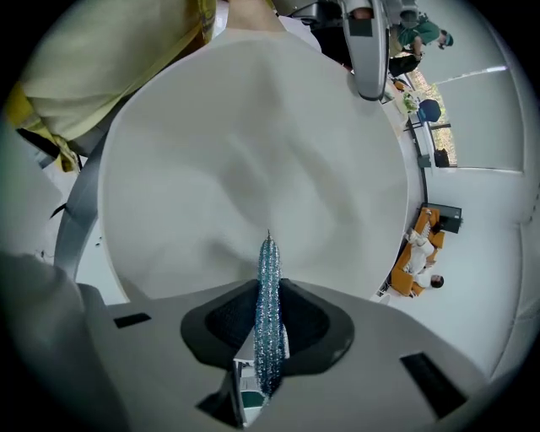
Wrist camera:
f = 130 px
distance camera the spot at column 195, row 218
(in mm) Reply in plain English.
From where the picture was taken, the spot at column 195, row 218 is about 155mm away.
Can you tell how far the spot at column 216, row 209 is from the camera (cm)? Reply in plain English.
The distance from the camera to the spot at column 216, row 209 is 15.9cm.
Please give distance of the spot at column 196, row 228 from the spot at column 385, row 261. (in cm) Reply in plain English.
Between the spot at column 196, row 228 and the spot at column 385, row 261, the distance is 26.3cm.
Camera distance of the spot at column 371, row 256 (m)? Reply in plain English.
The estimated depth of the spot at column 371, row 256 from the camera is 0.149m.
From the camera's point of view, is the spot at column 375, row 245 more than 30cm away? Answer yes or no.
No
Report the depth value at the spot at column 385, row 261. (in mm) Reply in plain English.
The spot at column 385, row 261 is at a depth of 136mm.
